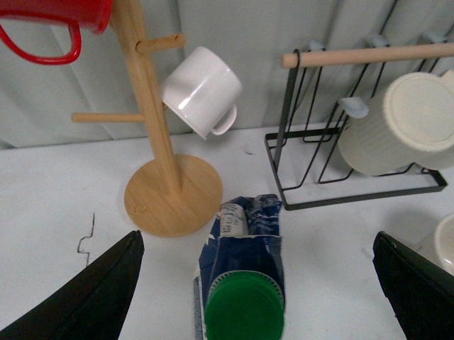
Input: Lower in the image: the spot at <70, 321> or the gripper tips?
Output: the spot at <70, 321>
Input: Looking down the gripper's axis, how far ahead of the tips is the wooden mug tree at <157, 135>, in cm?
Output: 18.0
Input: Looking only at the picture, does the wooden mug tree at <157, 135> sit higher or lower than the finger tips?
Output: higher
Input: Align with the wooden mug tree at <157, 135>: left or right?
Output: left
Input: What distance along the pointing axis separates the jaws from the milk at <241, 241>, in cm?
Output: 0.9
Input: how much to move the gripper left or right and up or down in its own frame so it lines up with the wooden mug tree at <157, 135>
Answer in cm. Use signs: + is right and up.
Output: (-7.6, -3.5)
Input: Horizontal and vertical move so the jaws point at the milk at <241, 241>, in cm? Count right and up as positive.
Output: (-0.3, -1.2)
